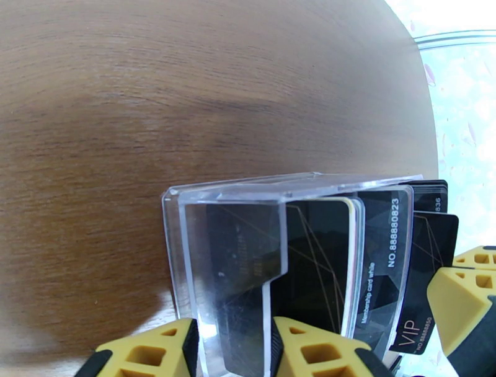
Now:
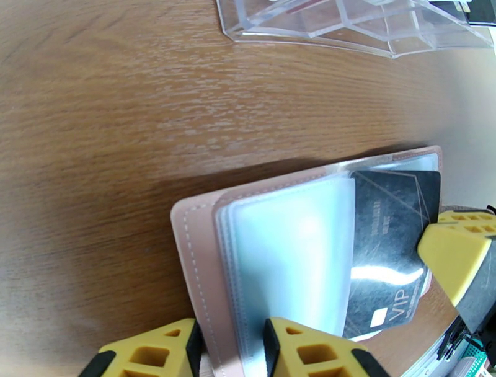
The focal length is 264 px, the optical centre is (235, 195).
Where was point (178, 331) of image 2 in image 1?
on the gripper
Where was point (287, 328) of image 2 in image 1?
on the gripper
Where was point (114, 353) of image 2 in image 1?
on the gripper
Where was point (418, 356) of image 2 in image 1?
out of view
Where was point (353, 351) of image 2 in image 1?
on the gripper
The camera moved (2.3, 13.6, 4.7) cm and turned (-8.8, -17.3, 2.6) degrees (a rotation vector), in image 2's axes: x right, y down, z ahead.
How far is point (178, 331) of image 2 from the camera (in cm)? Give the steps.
Same point in image 1: it moves with the camera, so can't triangulate
Depth ≈ 7.7 cm
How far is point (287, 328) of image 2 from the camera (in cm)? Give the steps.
Same point in image 1: it moves with the camera, so can't triangulate
Depth ≈ 7.7 cm
